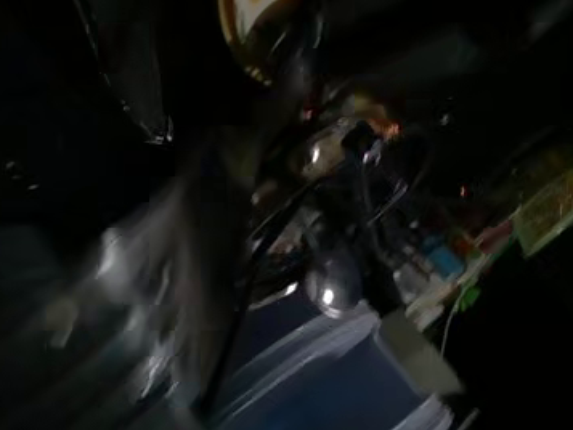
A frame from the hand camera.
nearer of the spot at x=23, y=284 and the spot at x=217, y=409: the spot at x=23, y=284
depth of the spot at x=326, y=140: 0.315 m
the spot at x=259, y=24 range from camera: 0.260 m
